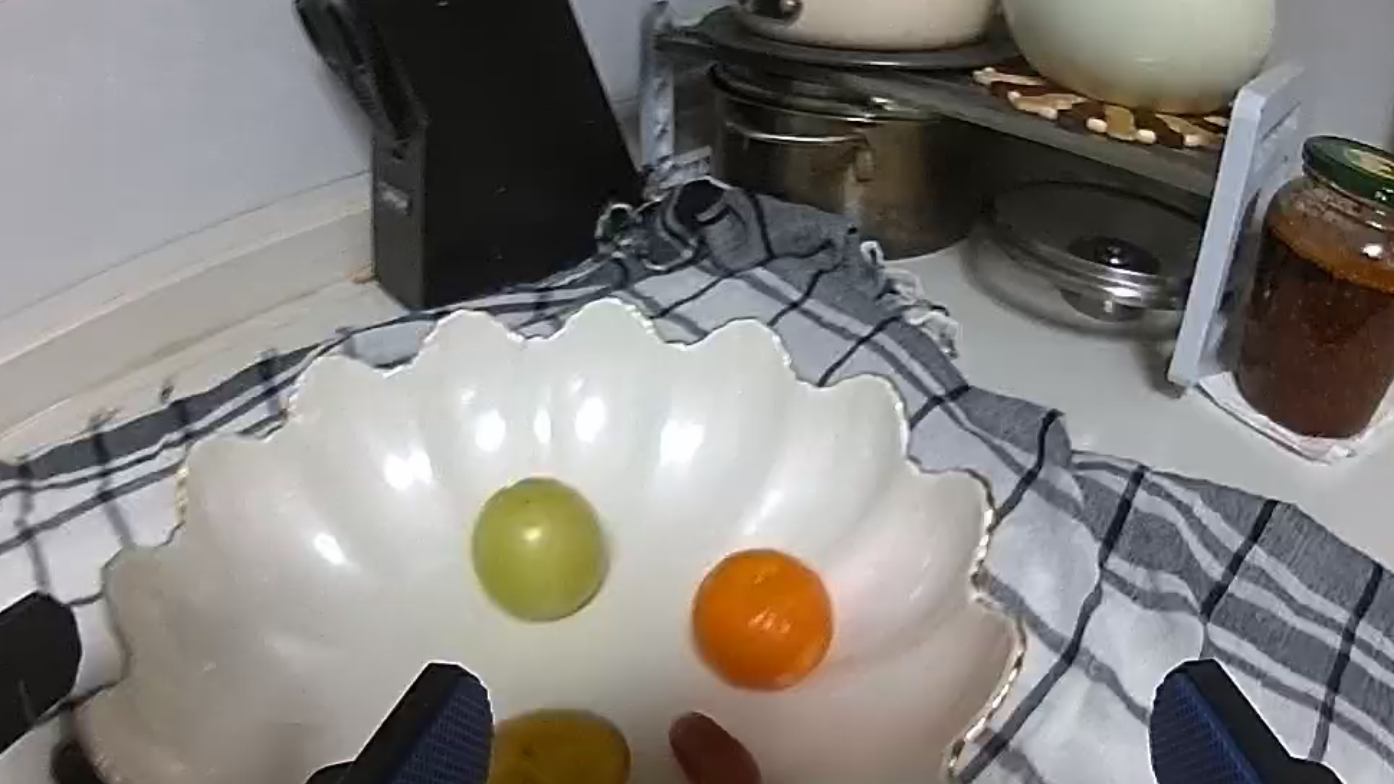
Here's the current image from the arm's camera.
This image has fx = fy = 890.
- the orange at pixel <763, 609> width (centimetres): 4.5
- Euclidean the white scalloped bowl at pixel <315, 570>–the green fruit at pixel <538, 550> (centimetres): 9.8
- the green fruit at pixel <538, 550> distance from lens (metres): 0.281
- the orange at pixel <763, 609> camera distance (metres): 0.269
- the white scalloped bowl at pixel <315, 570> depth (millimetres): 292
